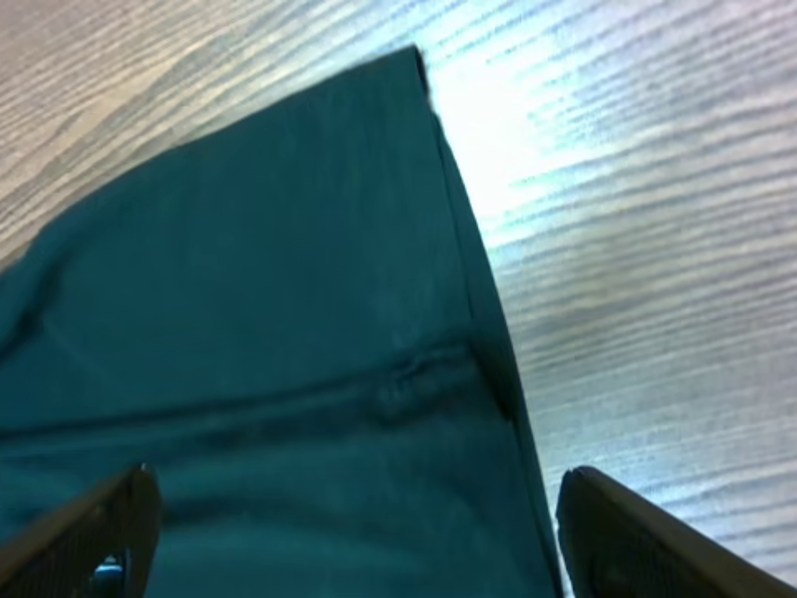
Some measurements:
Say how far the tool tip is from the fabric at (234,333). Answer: about 9 inches
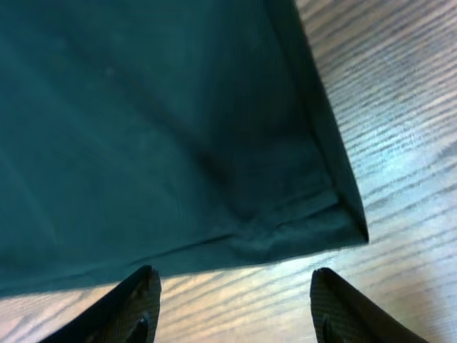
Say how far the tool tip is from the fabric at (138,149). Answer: about 3 inches
